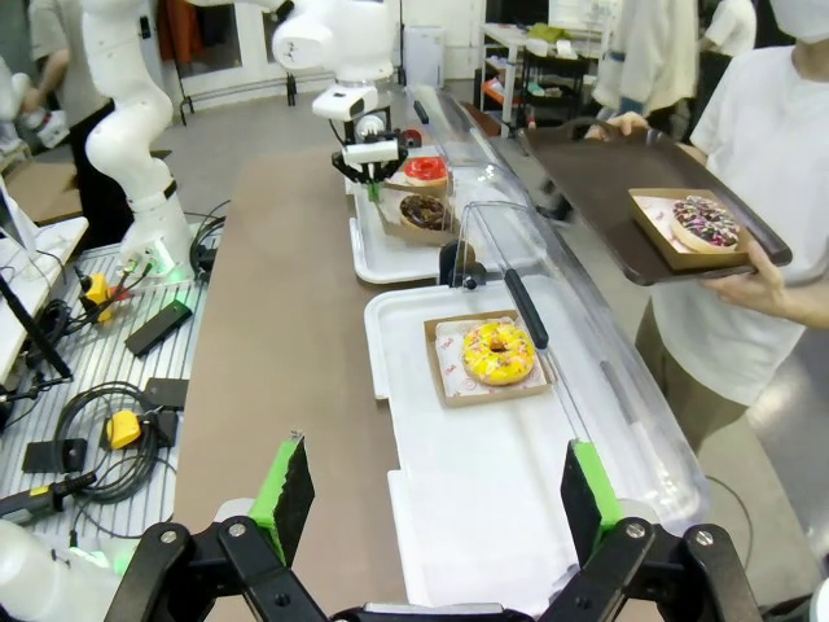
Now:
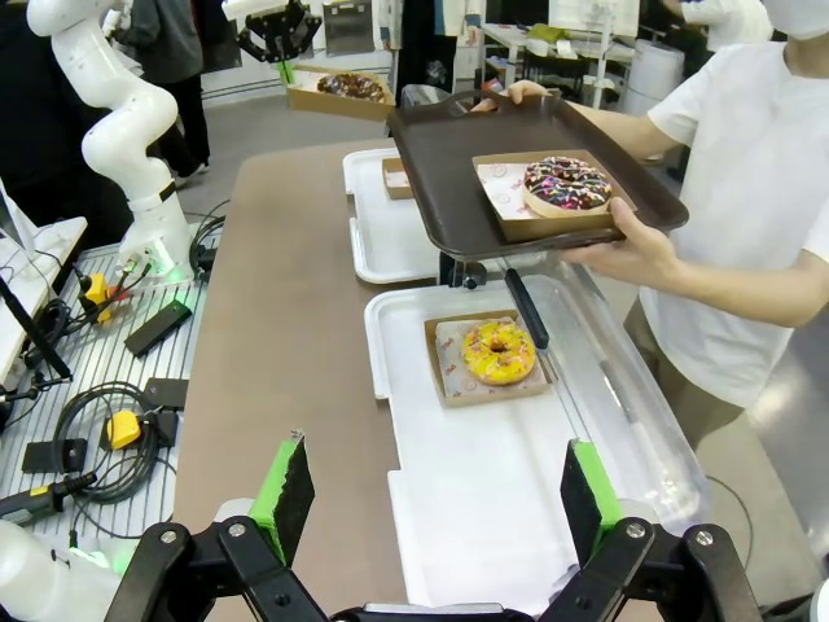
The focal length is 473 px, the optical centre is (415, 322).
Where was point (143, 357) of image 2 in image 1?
[143, 357]
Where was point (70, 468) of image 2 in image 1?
[70, 468]
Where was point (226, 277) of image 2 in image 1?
[226, 278]
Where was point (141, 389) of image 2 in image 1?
[142, 389]
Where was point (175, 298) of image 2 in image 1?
[176, 298]
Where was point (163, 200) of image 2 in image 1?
[166, 199]
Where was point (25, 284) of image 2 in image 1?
[26, 284]
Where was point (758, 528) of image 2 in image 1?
[758, 528]
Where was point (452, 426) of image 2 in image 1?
[452, 426]
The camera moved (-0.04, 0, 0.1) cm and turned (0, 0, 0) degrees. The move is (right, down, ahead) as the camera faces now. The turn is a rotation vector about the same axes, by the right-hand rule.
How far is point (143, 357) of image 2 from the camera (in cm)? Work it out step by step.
Same point in image 1: (143, 357)
Lens distortion: too large to triangulate
Depth ≈ 81.3 cm
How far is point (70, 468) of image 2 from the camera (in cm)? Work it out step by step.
Same point in image 1: (70, 468)
Lens distortion: too large to triangulate
Depth ≈ 61.9 cm
